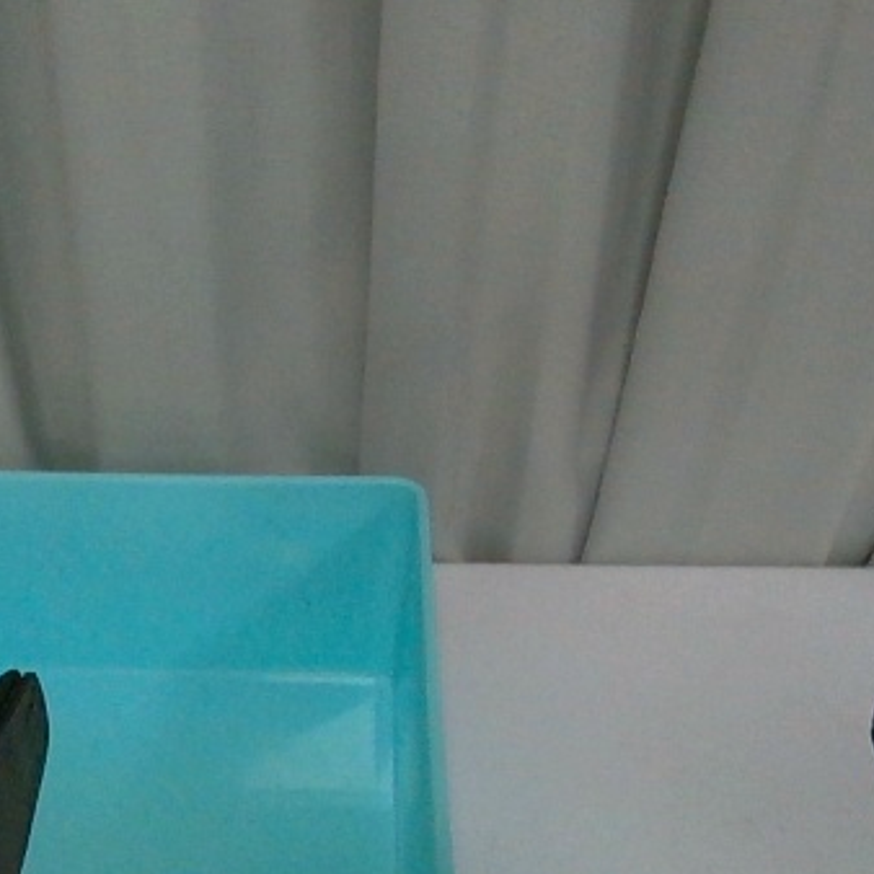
What depth does the camera see the open turquoise plastic bin @ [422, 606] at? Answer in a sentence. In camera coordinates, the open turquoise plastic bin @ [422, 606] has a depth of 0.355 m.
